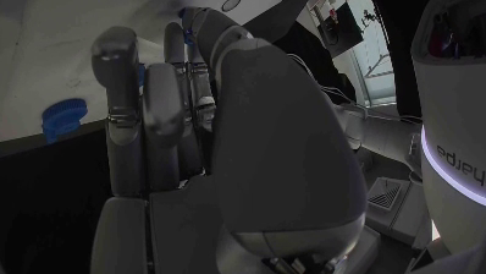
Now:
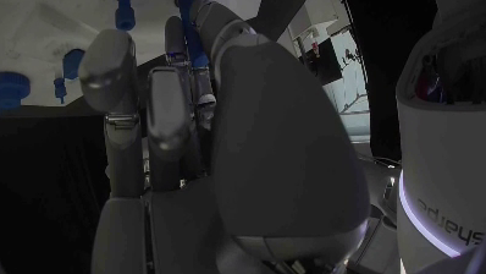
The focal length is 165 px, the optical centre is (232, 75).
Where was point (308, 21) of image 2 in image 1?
out of view
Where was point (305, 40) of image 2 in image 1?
[322, 8]
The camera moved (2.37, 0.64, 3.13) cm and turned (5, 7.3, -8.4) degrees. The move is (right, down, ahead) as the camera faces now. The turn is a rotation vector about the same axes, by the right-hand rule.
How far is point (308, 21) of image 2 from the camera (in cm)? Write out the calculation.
Match in image 1: out of view, so can't triangulate
Estimated depth ≈ 138.9 cm
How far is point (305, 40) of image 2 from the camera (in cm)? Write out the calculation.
Match in image 1: (322, 8)
Lens distortion: too large to triangulate
Estimated depth ≈ 162.5 cm
